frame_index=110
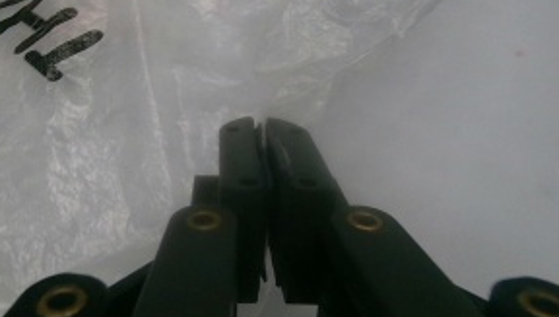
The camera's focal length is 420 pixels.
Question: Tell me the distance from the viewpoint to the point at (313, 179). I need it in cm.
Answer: around 8.2 centimetres

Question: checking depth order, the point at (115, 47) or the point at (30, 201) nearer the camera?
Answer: the point at (30, 201)

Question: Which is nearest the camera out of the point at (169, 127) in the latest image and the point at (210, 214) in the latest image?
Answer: the point at (210, 214) in the latest image

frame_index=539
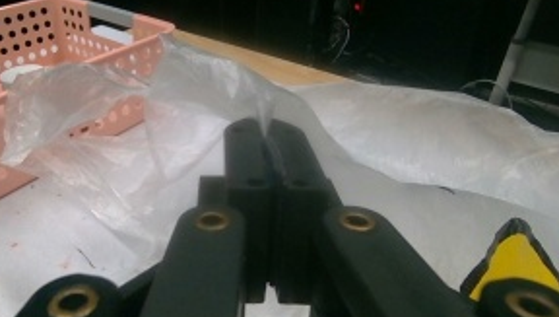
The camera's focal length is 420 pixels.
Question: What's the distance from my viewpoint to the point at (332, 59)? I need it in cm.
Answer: around 197.1 centimetres

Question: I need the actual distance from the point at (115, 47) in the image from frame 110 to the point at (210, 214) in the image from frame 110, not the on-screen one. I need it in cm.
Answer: around 11.3 centimetres

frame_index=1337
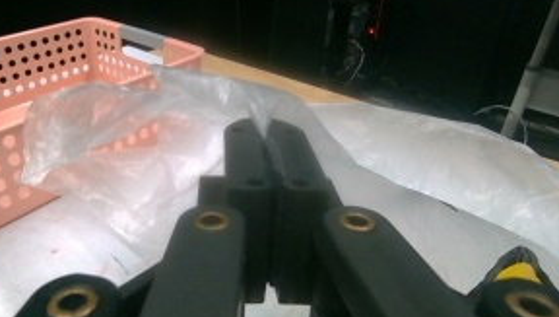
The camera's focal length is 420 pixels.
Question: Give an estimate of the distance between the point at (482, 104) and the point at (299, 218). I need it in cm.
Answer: around 181.4 centimetres

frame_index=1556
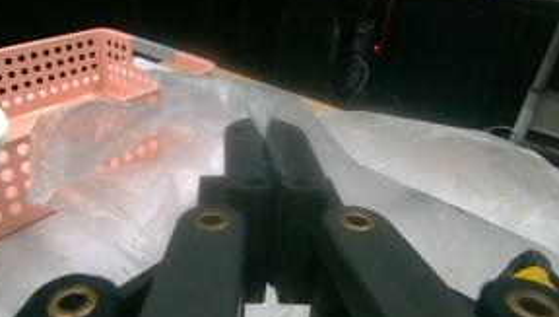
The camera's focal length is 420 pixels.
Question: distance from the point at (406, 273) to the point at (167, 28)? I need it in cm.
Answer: around 139.5 centimetres

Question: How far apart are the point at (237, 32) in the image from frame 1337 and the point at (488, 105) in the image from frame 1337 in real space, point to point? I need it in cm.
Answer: around 99.2 centimetres

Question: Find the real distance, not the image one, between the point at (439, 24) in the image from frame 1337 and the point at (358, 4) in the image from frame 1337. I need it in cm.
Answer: around 37.2 centimetres

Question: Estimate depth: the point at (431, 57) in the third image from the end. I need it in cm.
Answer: around 176.8 centimetres

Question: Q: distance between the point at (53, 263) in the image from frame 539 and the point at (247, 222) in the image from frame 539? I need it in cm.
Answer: around 22.6 centimetres

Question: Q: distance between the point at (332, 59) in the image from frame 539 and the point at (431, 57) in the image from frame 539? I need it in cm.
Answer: around 42.1 centimetres

